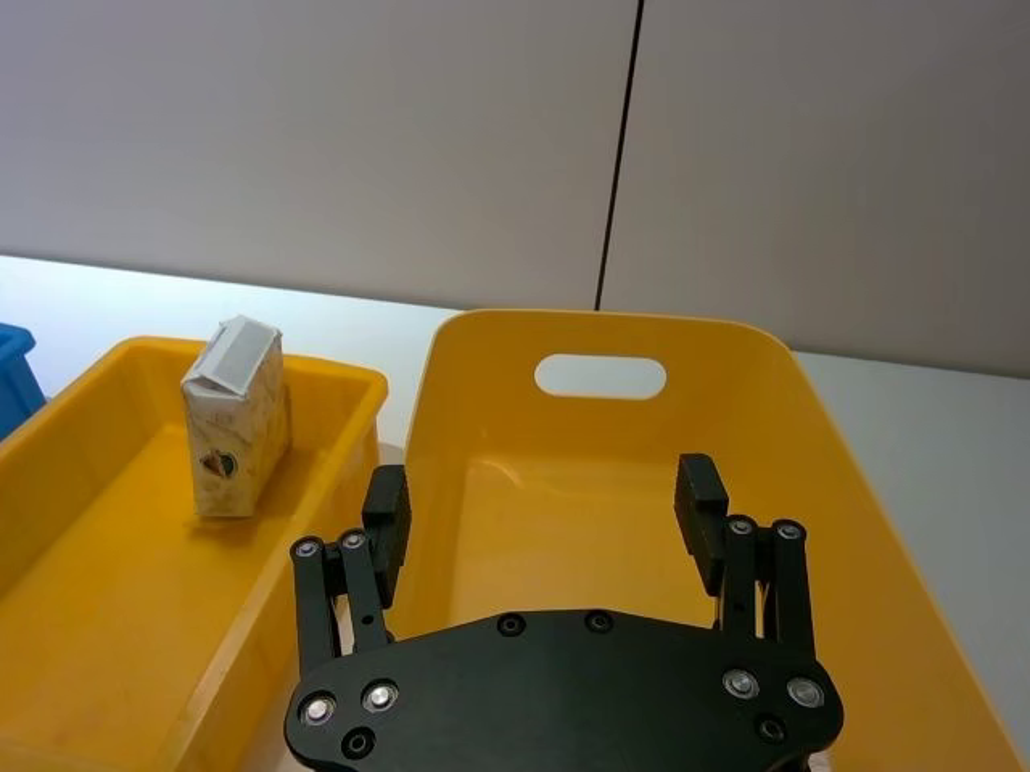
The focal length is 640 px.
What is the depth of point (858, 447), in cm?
42.2
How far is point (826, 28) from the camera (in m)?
0.357
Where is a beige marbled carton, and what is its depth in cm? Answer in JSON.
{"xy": [238, 417], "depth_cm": 31.3}
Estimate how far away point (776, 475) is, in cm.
32.7
